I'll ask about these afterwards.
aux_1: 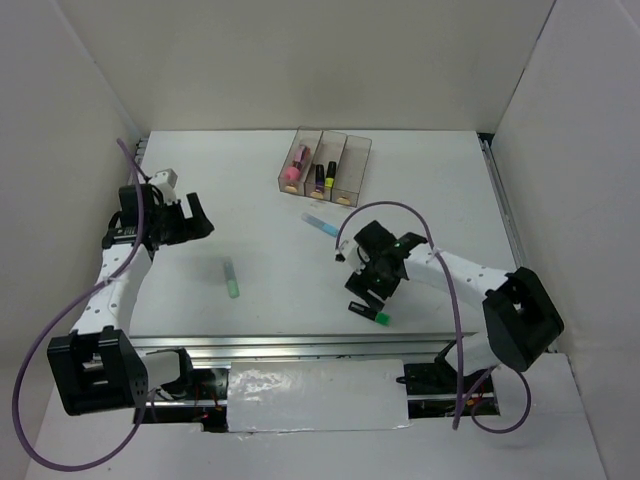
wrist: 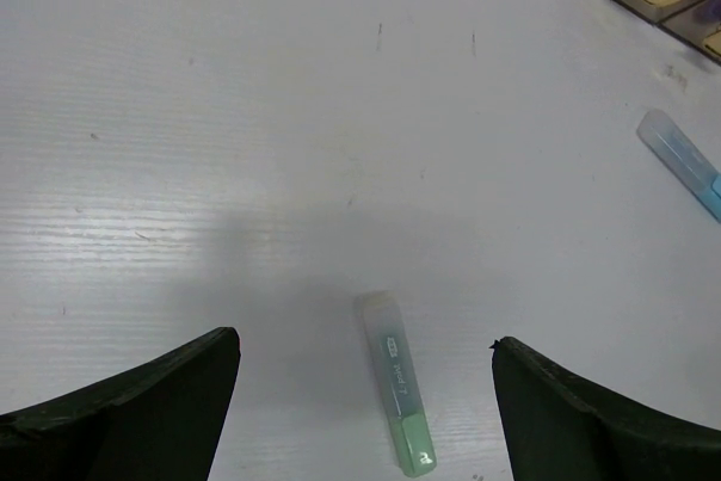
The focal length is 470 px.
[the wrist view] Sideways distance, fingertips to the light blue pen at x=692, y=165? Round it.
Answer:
Right by 24 centimeters
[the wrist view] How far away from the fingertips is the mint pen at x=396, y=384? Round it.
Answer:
15 centimeters
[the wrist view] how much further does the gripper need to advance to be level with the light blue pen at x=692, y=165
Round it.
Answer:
22 centimeters
